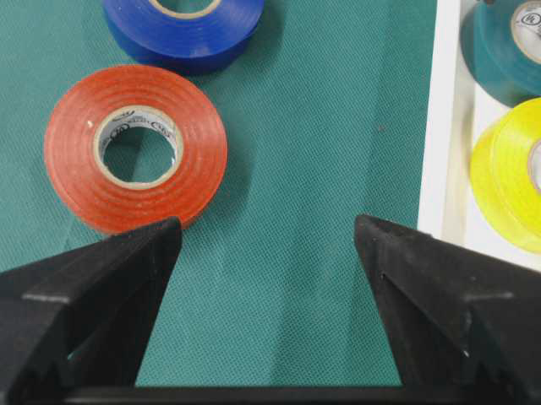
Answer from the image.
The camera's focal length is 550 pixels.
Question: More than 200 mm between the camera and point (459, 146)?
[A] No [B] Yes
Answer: B

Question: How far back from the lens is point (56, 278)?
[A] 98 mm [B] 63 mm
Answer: A

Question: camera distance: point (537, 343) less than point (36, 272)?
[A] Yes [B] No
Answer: A

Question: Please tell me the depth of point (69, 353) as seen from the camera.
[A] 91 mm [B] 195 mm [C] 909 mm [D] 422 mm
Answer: A

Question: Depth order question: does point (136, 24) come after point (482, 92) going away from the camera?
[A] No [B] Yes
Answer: A

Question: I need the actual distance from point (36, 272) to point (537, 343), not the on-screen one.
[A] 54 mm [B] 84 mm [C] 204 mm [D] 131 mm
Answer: B

